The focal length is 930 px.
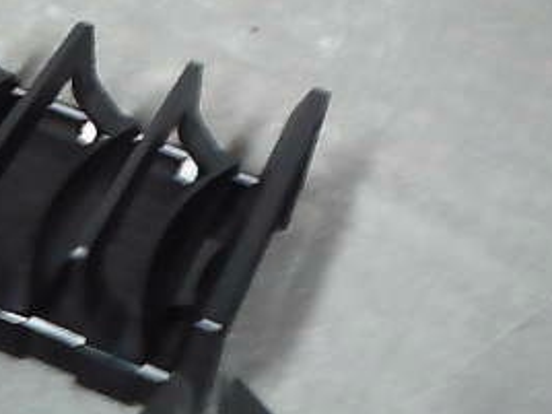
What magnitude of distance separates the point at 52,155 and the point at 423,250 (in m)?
0.168

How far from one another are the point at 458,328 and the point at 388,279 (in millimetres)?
35

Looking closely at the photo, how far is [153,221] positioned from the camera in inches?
14.65

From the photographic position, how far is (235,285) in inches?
11.79

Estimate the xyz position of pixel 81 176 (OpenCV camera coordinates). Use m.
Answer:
(-0.079, -0.012, 0.370)

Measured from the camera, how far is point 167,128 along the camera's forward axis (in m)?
0.341

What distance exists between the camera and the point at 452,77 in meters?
0.492

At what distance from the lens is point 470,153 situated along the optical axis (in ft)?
1.513

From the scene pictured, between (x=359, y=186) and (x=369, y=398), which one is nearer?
(x=369, y=398)

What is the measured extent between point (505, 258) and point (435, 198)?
0.041 meters

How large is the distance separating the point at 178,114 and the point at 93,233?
0.068 metres

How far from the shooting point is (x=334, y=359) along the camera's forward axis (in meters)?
0.379

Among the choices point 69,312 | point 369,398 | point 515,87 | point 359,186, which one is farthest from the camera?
point 515,87

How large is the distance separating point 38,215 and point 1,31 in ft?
0.458

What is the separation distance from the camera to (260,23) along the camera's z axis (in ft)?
1.619

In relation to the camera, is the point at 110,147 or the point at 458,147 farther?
the point at 458,147

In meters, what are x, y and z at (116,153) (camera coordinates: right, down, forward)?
(-0.067, -0.023, 0.387)

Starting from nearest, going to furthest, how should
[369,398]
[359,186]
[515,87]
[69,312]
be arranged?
[69,312] < [369,398] < [359,186] < [515,87]

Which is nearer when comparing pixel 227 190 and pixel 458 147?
pixel 227 190

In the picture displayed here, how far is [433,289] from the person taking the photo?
1.342ft

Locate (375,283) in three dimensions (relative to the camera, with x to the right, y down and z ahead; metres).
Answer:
(0.043, 0.033, 0.405)

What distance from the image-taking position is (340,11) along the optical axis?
20.07 inches

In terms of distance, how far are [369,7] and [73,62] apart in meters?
0.210
